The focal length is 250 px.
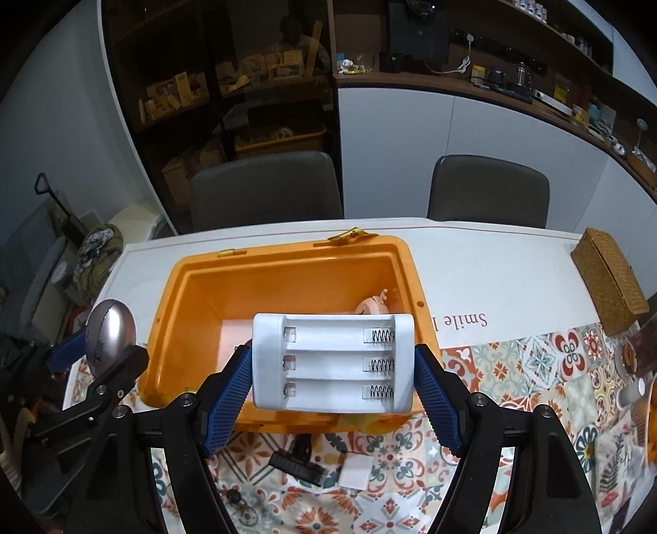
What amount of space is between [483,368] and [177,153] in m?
1.415

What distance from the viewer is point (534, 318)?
0.359 metres

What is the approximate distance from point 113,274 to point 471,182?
37.03 inches

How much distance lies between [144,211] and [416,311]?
1587mm

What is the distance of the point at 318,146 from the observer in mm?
908

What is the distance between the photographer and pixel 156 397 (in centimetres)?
18.6

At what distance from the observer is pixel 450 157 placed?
0.462 meters

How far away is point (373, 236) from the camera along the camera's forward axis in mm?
291

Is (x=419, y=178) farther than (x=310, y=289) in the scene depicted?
Yes

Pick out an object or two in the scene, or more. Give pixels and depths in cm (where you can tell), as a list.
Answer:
- bin [283,263]: 29.5 cm
- patterned cloth [530,362]: 31.2 cm
- table [485,263]: 44.5 cm
- wicker box [608,279]
- battery holder [333,362]: 11.2 cm

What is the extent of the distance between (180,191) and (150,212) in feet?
1.115

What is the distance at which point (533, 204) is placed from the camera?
0.488 meters

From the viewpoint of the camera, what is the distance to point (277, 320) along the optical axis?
11.0 centimetres

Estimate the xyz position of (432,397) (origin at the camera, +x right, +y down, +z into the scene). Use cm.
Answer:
(3.7, 4.3, 8.2)

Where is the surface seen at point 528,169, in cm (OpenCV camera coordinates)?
(50.6, -29.4, 45.6)

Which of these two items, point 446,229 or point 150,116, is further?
point 150,116

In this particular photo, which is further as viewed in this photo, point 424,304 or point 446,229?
point 446,229

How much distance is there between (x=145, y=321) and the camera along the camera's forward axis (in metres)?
0.410
